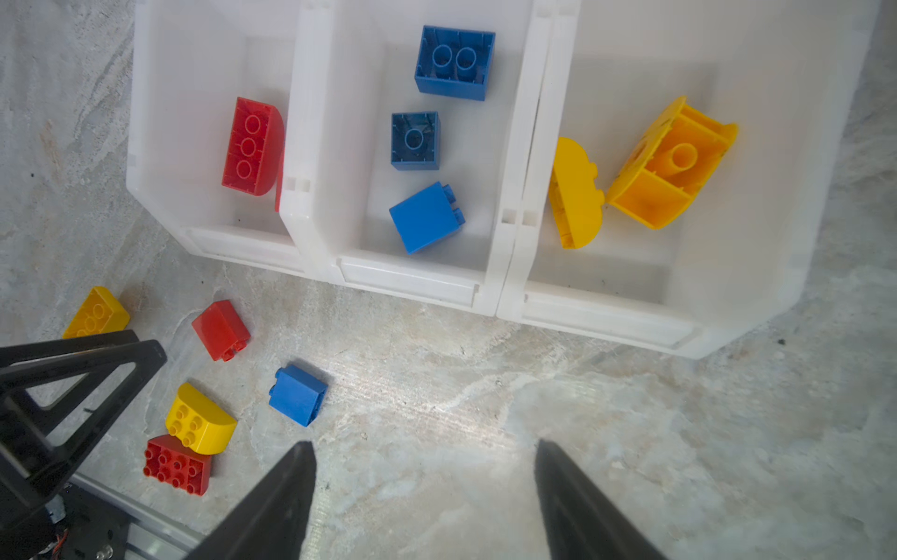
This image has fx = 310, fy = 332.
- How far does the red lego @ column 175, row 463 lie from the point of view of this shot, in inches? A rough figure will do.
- Approx. 11 inches
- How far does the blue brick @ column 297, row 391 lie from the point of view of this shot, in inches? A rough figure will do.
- Approx. 10 inches
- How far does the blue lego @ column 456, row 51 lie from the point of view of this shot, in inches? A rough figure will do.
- Approx. 8 inches
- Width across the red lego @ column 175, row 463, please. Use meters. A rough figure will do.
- Approx. 0.04 meters
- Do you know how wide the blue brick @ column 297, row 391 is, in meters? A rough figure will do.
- Approx. 0.04 meters
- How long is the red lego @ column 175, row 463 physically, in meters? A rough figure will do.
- Approx. 0.06 meters
